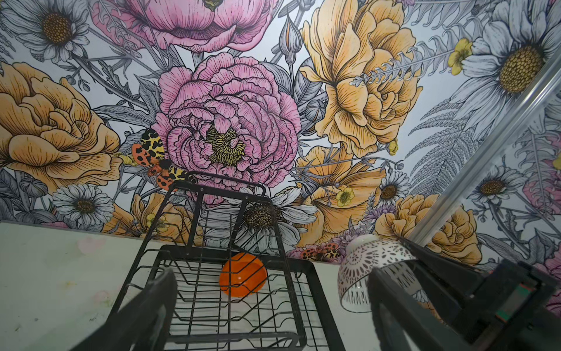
finger-to-white lattice bowl at pixel (382, 252) gap ... 7.2 inches.
the plain orange round bowl at pixel (246, 269) lateral offset from jaws ... Left by 2.4 inches.
end effector approach offset of the plain orange round bowl at pixel (246, 269) ... 10.2 inches.
